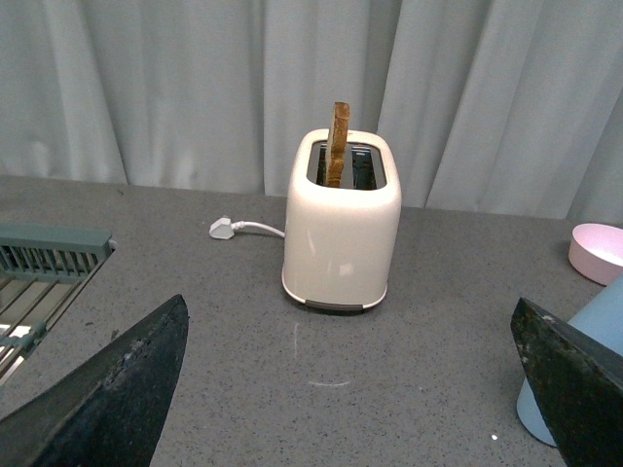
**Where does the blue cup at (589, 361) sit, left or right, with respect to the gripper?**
The blue cup at (589, 361)? right.

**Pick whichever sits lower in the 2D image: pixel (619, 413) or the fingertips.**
Pixel (619, 413) is lower in the 2D image.

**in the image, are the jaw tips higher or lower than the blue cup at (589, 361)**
The jaw tips are higher in the image.

